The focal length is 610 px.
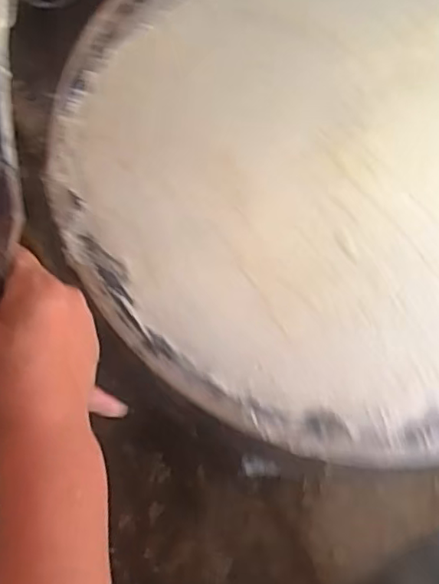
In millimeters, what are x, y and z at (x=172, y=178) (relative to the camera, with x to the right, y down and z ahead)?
(-47, -115, 609)

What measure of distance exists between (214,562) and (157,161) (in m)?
0.862

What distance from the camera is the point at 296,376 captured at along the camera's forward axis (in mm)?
568

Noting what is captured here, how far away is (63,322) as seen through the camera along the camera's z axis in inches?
12.74

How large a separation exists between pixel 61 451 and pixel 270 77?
1.549ft

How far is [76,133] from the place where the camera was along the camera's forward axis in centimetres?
62.3

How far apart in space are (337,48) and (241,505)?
863 millimetres

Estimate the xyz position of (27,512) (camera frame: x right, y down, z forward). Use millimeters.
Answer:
(-87, 99, 281)

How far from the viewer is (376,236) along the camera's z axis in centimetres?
60.3

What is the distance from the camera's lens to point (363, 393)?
0.567 meters

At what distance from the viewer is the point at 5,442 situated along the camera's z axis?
0.302 metres

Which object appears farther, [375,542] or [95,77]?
[375,542]

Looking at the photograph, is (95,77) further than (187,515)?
No

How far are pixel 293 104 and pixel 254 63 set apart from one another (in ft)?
0.232

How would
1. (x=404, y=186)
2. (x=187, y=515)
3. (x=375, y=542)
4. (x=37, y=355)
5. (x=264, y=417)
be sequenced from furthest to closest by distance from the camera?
(x=187, y=515)
(x=375, y=542)
(x=404, y=186)
(x=264, y=417)
(x=37, y=355)

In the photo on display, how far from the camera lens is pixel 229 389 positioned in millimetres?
558

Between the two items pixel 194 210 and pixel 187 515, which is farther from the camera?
pixel 187 515

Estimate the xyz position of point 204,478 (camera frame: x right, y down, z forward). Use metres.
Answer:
(-0.030, 0.357, 1.212)

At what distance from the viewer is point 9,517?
0.283 metres

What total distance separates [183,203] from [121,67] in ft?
0.583

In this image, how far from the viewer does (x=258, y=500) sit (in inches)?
46.82

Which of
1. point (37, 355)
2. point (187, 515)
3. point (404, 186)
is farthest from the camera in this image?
point (187, 515)

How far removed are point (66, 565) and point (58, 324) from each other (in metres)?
0.112
